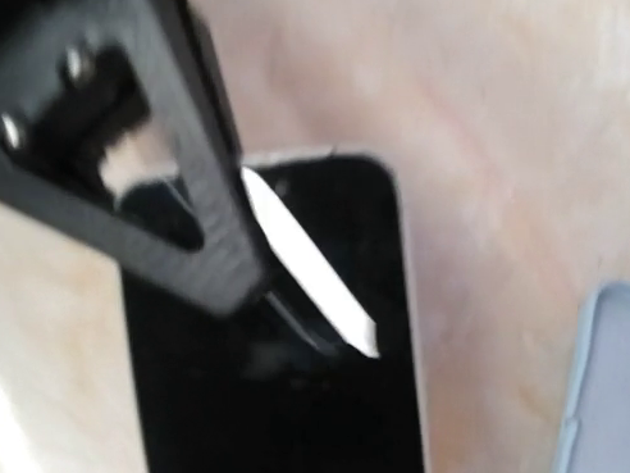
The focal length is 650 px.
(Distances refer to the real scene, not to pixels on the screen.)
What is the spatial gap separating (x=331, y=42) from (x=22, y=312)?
180 millimetres

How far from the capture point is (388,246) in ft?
0.464

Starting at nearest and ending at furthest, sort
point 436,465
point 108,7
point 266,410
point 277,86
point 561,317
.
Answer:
point 108,7
point 266,410
point 436,465
point 561,317
point 277,86

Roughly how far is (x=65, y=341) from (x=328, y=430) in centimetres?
14.0

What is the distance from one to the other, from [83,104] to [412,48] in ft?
0.626

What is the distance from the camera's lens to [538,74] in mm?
295

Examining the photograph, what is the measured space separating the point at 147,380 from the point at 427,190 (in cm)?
15.5

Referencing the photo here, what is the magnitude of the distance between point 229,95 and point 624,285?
0.616 ft

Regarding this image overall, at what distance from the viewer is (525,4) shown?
1.026ft

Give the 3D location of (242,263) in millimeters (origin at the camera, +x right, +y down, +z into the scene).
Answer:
(-16, 6, 142)

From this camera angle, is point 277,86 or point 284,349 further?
point 277,86

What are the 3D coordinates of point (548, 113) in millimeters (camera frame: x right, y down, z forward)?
(107, -57, 286)

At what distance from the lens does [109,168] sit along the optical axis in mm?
272

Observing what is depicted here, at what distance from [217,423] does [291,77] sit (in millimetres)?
184

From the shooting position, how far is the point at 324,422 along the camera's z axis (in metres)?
0.146

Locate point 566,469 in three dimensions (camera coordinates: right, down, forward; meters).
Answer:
(0.093, 0.086, 0.222)

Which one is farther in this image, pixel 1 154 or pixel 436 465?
pixel 436 465

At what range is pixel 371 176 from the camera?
14.2 cm

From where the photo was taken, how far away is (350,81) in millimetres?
291

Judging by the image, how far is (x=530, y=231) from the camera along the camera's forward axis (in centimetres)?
26.2

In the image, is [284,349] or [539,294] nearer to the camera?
[284,349]

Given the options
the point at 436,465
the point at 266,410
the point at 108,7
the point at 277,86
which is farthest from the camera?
the point at 277,86

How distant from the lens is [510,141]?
0.279 metres
